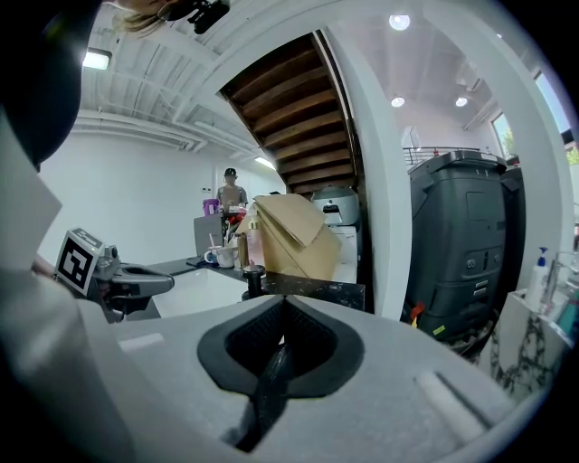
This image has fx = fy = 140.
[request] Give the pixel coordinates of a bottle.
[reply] (255,247)
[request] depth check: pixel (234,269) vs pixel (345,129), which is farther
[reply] Pixel (345,129)
